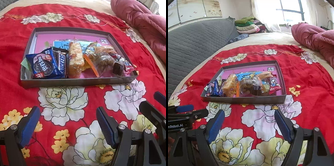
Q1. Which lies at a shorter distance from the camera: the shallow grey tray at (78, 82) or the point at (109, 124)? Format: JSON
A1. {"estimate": "point at (109, 124)"}

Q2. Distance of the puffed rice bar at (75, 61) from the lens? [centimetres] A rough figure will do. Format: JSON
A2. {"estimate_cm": 19}

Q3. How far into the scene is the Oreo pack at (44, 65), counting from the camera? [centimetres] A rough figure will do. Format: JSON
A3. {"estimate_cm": 18}

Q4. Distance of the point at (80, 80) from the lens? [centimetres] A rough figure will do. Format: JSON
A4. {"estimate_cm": 20}

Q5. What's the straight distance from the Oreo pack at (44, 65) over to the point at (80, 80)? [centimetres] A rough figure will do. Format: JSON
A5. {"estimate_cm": 8}

